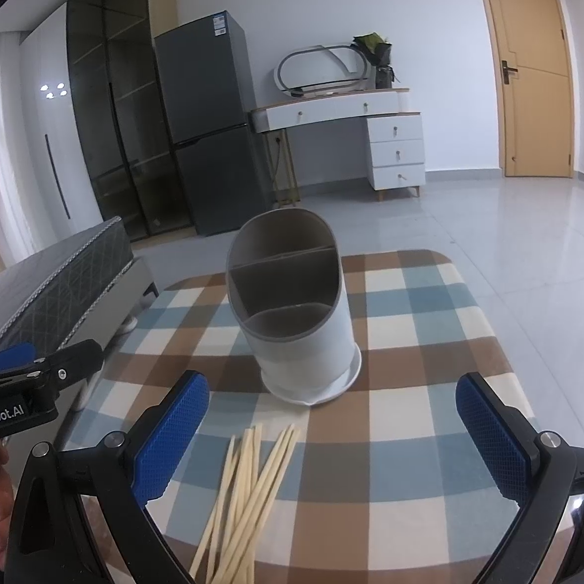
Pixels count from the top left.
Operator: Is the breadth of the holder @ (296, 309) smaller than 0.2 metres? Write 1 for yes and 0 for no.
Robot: 1
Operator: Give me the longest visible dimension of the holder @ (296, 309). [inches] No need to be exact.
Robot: 8 inches
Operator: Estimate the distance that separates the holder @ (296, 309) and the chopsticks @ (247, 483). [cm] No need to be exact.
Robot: 17 centimetres
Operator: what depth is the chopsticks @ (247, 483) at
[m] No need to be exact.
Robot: 0.23 metres
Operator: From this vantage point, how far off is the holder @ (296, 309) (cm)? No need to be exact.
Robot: 27 centimetres
